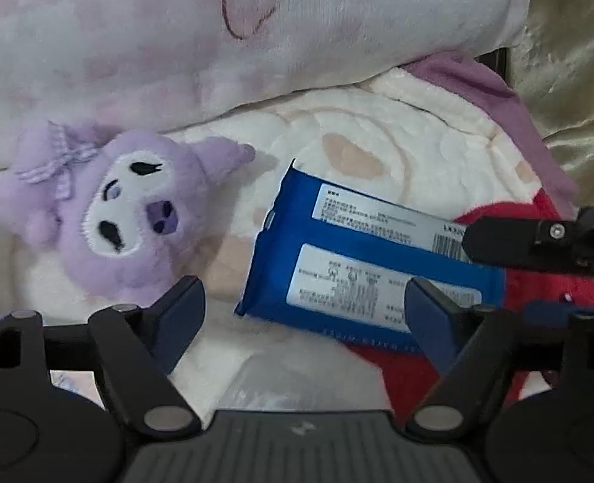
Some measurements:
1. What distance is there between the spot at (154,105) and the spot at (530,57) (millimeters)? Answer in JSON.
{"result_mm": 567}
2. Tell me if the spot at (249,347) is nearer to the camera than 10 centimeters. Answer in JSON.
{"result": false}
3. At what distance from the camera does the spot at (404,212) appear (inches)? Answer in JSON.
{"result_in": 9.0}
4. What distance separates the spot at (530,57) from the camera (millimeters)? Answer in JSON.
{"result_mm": 562}
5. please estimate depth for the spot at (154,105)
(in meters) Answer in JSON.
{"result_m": 0.212}
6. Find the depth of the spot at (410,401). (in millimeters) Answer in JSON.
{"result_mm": 200}
